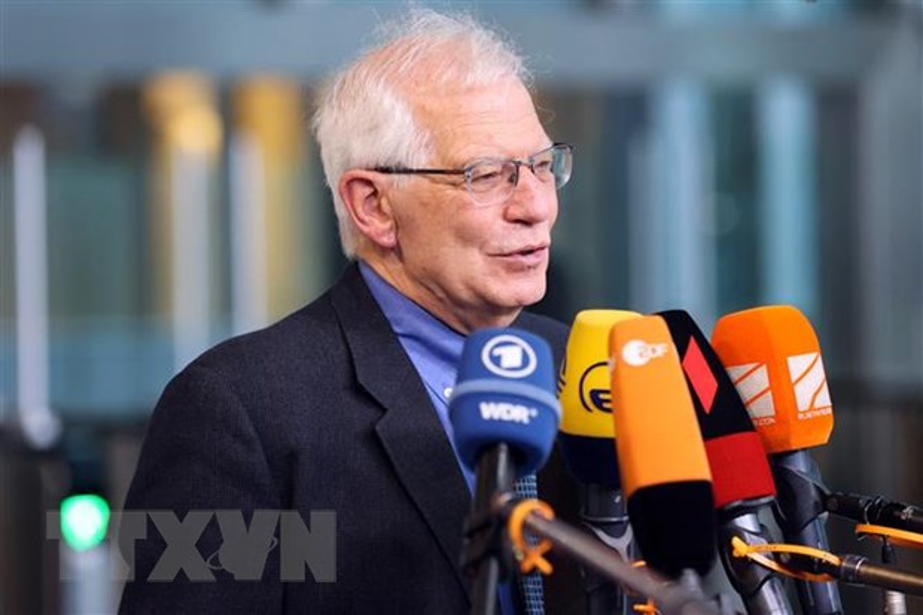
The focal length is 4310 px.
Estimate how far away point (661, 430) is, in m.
2.631
